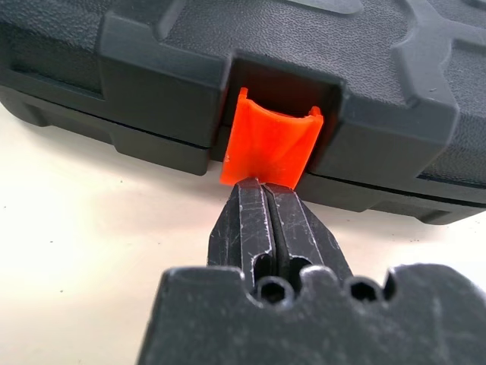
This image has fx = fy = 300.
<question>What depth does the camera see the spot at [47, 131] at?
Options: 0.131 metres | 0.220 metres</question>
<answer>0.131 metres</answer>
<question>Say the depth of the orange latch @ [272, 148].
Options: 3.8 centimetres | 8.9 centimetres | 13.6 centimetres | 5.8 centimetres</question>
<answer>8.9 centimetres</answer>
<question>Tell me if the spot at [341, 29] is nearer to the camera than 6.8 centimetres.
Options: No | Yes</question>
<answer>No</answer>
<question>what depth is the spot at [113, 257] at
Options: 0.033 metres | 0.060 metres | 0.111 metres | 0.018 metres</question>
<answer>0.111 metres</answer>
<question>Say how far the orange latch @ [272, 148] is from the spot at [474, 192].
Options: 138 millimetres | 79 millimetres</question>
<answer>79 millimetres</answer>
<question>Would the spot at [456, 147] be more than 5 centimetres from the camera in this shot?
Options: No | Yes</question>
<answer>Yes</answer>
